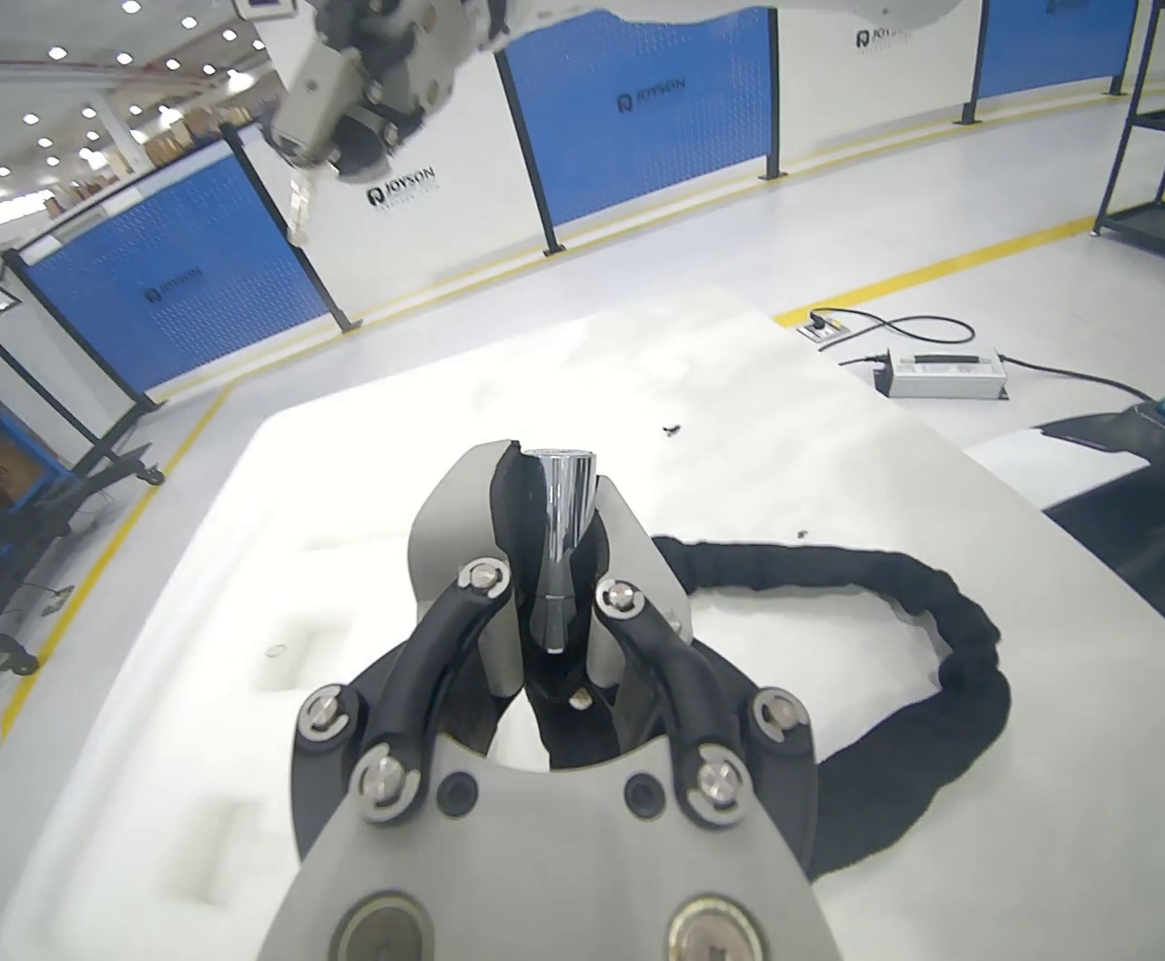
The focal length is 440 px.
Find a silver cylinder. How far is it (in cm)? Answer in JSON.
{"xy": [572, 479], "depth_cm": 10.6}
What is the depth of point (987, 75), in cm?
230.9
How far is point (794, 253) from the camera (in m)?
1.830
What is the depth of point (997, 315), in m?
1.189
